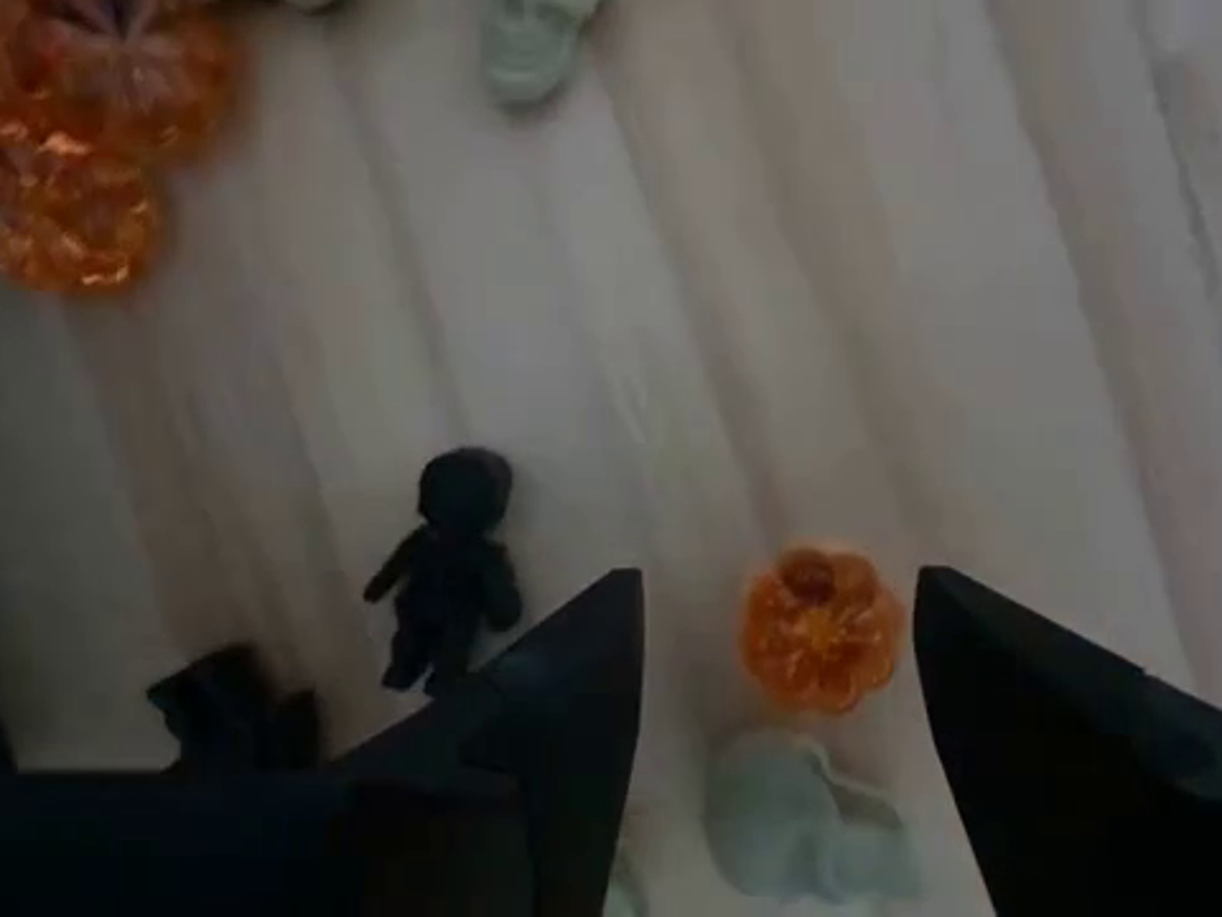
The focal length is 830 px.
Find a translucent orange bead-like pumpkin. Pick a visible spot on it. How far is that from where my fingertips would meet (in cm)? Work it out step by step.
Where the fingertips would meet: pixel (776, 605), depth ~ 10.9 cm
Translucent orange bead-like pumpkin: pixel (823, 627), depth ~ 12.0 cm
Ahead = object depth - fingertip depth = 12.0 - 10.9 = 1.1 cm
Right of the fingertips ~ 0.8 cm
Down from the fingertips ~ 0.5 cm
Total distance = sqrt(ahead**2 + right**2 + down**2) = sqrt(1.1**2 + 0.8**2 + 0.5**2) = 1.4 cm
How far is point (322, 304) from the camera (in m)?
0.125
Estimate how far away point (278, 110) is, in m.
0.124
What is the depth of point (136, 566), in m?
0.126
